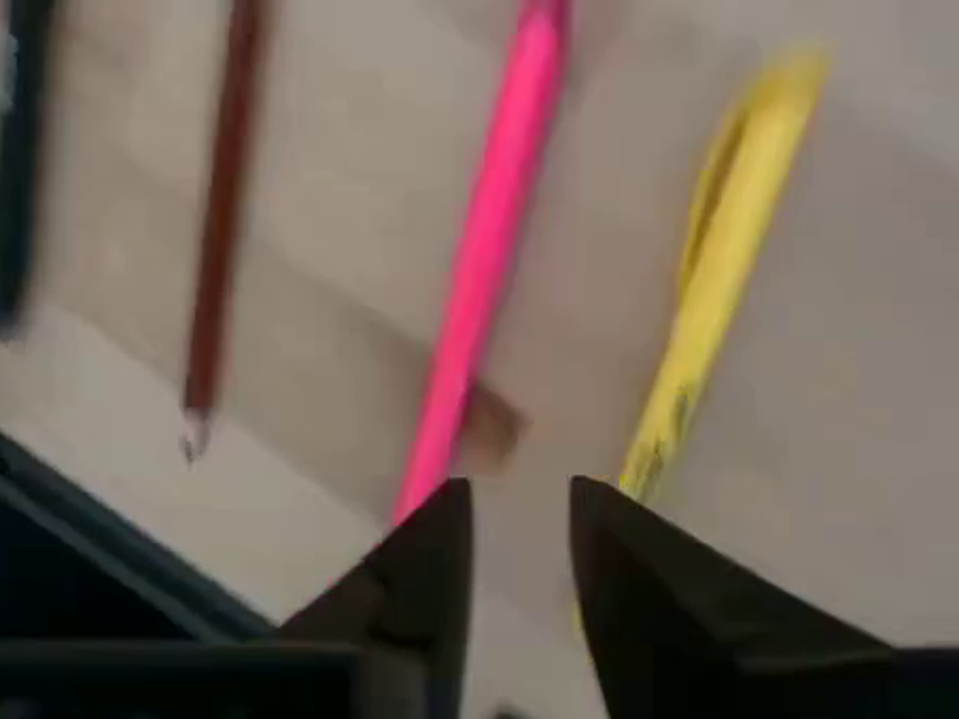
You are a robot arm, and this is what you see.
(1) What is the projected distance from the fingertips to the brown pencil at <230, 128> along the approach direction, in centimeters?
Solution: 6.8 centimeters
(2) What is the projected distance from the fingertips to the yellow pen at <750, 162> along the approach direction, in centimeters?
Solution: 4.7 centimeters
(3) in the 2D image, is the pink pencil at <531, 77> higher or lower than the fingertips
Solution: higher
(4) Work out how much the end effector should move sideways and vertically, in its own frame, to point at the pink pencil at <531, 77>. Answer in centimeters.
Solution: right by 0.5 centimeters, up by 6.5 centimeters
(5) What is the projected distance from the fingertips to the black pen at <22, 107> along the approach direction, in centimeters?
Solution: 7.6 centimeters
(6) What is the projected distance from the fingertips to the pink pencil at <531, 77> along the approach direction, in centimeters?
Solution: 5.5 centimeters
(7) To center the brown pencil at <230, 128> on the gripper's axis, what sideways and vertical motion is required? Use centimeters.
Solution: left by 6.1 centimeters, up by 5.5 centimeters
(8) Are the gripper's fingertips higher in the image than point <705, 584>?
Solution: yes
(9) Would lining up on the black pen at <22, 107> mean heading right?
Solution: no
